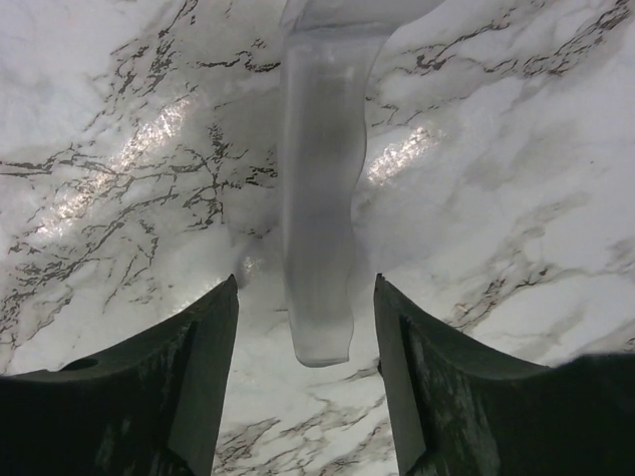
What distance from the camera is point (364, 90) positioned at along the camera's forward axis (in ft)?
0.424

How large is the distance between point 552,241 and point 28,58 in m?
0.195

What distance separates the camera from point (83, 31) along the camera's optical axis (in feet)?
0.382

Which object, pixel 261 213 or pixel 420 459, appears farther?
pixel 261 213

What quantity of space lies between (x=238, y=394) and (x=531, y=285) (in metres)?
0.139

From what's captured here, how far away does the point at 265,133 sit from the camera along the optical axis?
13.3 centimetres

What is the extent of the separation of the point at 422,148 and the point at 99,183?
11.3cm

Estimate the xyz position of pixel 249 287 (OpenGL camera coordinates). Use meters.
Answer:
(-0.027, -0.020, -0.157)

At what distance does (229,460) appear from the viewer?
0.656ft

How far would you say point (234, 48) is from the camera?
12.1 centimetres

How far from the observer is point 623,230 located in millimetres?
159

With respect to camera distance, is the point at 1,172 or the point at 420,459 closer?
the point at 420,459

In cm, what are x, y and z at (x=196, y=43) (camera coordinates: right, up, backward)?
(-3.7, 5.9, -12.0)

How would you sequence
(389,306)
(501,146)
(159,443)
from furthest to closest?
1. (501,146)
2. (389,306)
3. (159,443)

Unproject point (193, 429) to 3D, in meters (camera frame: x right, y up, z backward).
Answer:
(-0.030, -0.047, -0.095)

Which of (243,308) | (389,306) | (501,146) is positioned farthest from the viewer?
(243,308)

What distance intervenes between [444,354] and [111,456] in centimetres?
6.3

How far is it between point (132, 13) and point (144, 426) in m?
0.112

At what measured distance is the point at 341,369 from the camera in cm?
17.9

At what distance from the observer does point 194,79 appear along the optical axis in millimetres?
124

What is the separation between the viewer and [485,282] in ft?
0.541

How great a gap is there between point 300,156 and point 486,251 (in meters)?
0.084

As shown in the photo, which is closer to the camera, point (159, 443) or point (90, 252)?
point (159, 443)
